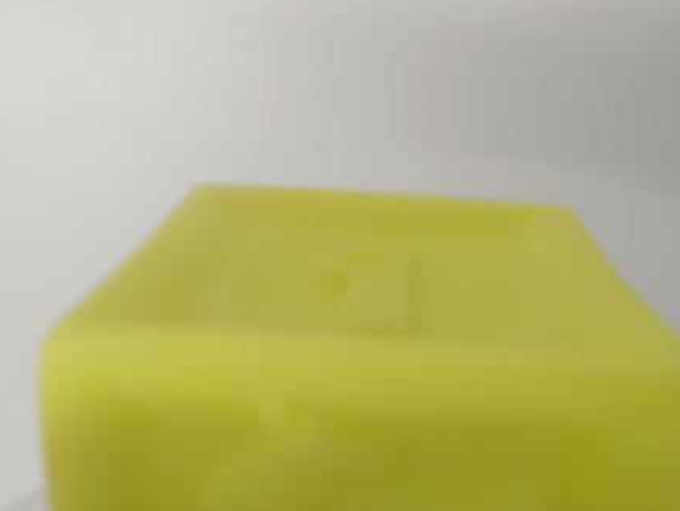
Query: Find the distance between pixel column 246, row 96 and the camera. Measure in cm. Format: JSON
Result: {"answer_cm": 28.0}
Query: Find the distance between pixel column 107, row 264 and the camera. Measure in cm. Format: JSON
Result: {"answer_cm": 30.3}
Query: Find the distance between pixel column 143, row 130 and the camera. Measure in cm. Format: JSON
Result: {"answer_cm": 28.6}
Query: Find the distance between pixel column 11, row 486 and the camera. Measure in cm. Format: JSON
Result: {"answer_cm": 33.7}
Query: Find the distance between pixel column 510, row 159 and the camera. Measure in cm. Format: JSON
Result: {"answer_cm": 28.3}
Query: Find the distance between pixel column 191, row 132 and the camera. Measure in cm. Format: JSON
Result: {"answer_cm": 28.5}
